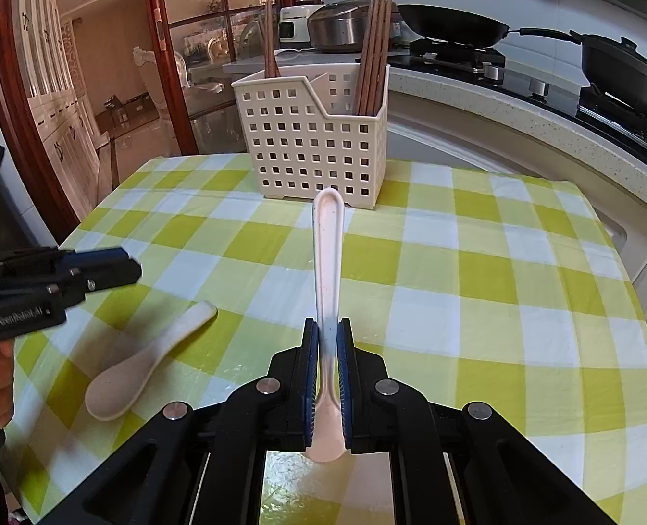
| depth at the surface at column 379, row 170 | 30.9 cm |
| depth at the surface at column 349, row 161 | 28.6 cm |
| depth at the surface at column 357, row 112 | 28.2 cm |
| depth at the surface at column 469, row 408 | 6.6 cm |
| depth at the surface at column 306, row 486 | 14.0 cm |
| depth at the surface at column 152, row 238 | 32.4 cm |
